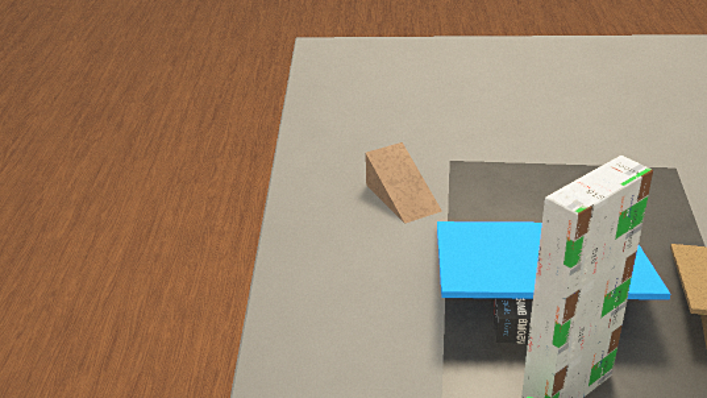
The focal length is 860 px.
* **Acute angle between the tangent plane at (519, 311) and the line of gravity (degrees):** 89
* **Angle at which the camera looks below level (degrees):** 33
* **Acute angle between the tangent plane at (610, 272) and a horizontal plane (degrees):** 90
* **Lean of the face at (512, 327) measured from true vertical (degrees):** 0
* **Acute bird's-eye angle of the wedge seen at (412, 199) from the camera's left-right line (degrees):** 63
